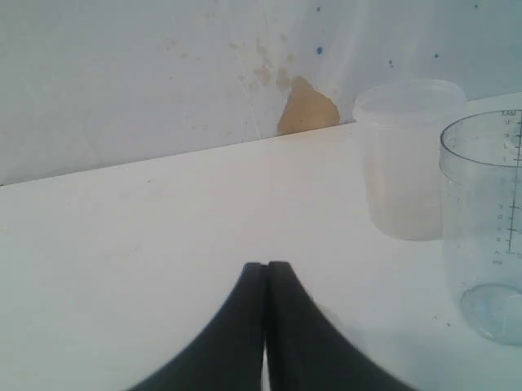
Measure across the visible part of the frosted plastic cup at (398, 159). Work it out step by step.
Real size ≈ 15.7 cm
Opposite edges: (385, 233), (414, 80)
Size in the image = √((414 − 385)² + (233 − 80)²) = 156 px
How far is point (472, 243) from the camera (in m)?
0.26
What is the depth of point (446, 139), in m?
0.27
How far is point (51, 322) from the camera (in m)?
0.40
